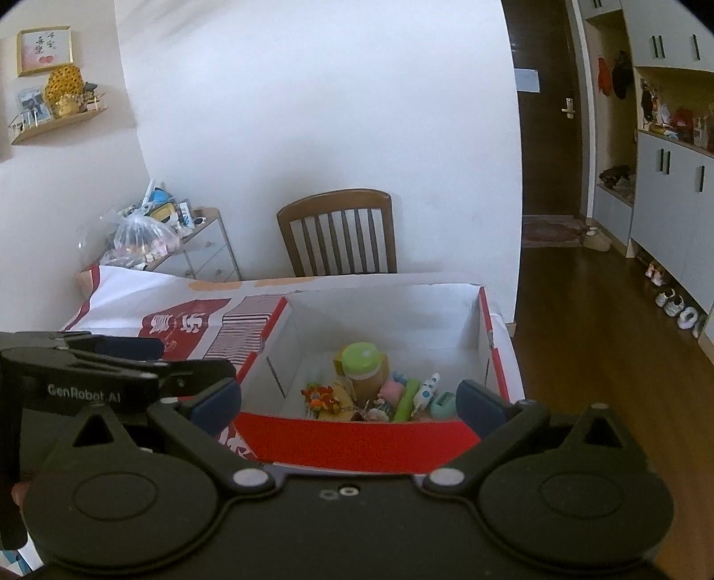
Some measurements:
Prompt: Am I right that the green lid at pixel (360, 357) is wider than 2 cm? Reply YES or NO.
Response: YES

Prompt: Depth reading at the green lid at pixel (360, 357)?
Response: approx. 37.7 cm

